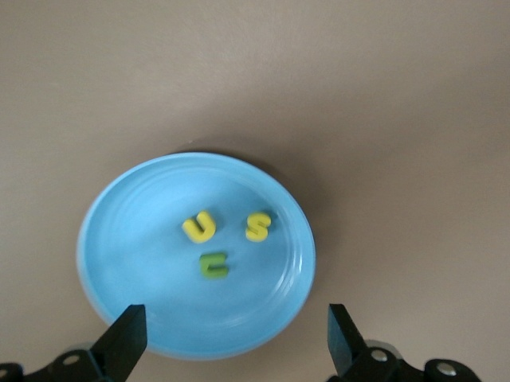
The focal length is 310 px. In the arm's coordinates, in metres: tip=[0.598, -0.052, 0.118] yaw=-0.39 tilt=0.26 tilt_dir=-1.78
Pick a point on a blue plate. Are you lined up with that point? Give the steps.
Blue plate: pixel (143, 199)
Where the gripper would land: (238, 222)
Gap right in the image ≈ -0.078 m
Gap up in the image ≈ 0.025 m
Image right, in the arm's axes = (cos(yaw), sin(yaw)) = (cos(-0.39), sin(-0.39)) = (0.925, -0.380)
Image up, in the arm's axes = (-sin(yaw), cos(yaw)) = (0.380, 0.925)
Move = gap right × image right + gap up × image up = -0.078 × (0.925, -0.380) + 0.025 × (0.380, 0.925) = (-0.063, 0.053) m
Goal = tip + move = (0.598, -0.052) + (-0.063, 0.053) = (0.535, 0.001) m
Distance to move = √((-0.063)² + 0.053²) = 0.082 m
Lined up (within 0.02 m)? 0.082 ≥ 0.02, so no
